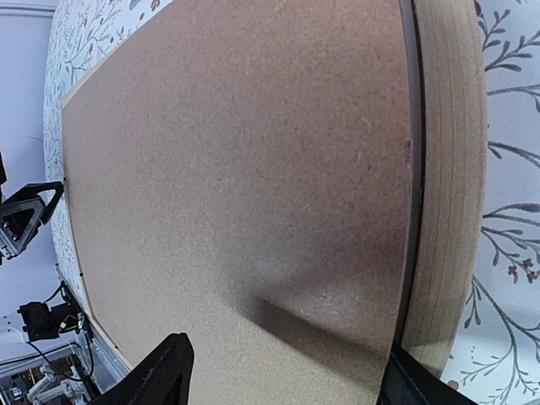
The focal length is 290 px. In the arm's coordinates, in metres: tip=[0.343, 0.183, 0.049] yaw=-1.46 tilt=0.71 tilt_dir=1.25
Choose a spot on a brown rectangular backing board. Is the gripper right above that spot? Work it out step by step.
Brown rectangular backing board: pixel (237, 141)
Where the gripper would land: (293, 334)
Gap right in the image ≈ -0.024 m
Gap up in the image ≈ 0.072 m
Image right, in the arm's axes = (cos(yaw), sin(yaw)) = (cos(-1.46), sin(-1.46)) = (0.111, -0.994)
Image up, in the arm's axes = (-sin(yaw), cos(yaw)) = (0.994, 0.111)
Move = gap right * image right + gap up * image up = -0.024 * (0.111, -0.994) + 0.072 * (0.994, 0.111) = (0.069, 0.032) m
Target = tip + move = (0.343, 0.183) + (0.069, 0.032) = (0.412, 0.215) m
Length of the move = sqrt(0.069^2 + 0.032^2) = 0.076 m
Lined up (within 0.02 m)? 0.076 >= 0.02, so no
